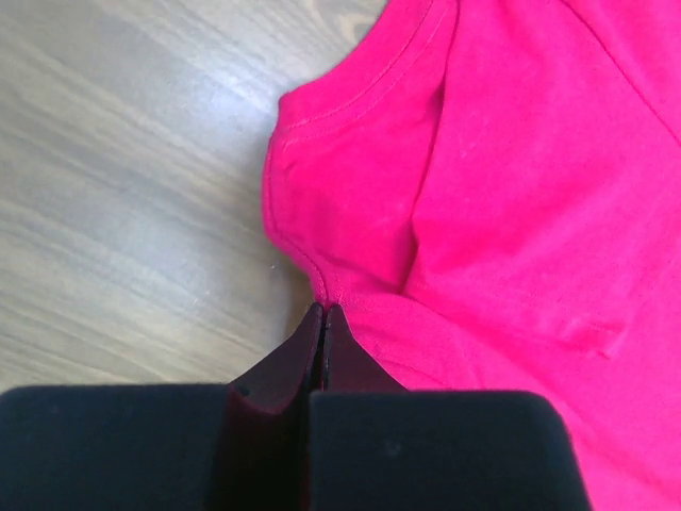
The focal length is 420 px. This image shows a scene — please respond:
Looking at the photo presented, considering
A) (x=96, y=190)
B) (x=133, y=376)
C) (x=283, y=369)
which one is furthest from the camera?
(x=133, y=376)

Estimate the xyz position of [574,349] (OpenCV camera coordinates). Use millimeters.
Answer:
(148, 57, 265)

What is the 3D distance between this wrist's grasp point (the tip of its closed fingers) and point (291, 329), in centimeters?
9.2

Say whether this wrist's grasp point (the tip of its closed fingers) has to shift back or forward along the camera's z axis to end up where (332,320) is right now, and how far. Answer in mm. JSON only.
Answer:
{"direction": "back", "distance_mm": 25}

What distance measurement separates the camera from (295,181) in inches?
8.22

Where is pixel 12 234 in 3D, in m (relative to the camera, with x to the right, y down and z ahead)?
(-0.160, -0.012, 0.198)

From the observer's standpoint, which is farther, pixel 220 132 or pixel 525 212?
pixel 525 212

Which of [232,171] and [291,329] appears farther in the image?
[291,329]

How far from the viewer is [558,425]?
0.032 m

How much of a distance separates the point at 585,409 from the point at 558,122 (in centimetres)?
19.0

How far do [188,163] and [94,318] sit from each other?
0.095 meters

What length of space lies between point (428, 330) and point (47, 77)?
0.225 m

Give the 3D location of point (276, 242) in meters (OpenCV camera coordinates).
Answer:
(-0.035, -0.010, 0.218)

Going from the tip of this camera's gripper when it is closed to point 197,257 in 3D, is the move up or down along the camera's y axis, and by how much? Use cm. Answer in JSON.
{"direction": "up", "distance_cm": 2.1}

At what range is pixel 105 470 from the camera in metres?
0.029

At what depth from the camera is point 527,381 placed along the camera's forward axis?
0.263m

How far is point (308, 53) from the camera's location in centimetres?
20.3

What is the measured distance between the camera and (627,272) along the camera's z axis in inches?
10.22

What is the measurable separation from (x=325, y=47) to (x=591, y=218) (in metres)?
0.179

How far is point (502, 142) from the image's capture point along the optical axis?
8.81 inches

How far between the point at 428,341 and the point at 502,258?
0.063m

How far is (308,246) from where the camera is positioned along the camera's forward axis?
0.219 m

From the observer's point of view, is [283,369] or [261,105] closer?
[283,369]

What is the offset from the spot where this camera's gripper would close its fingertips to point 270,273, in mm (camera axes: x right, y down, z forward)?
(-33, -12, 77)

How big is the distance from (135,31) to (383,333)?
19.0 cm

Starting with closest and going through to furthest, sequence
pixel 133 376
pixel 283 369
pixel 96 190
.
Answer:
pixel 283 369
pixel 96 190
pixel 133 376

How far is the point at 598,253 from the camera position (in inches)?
9.93
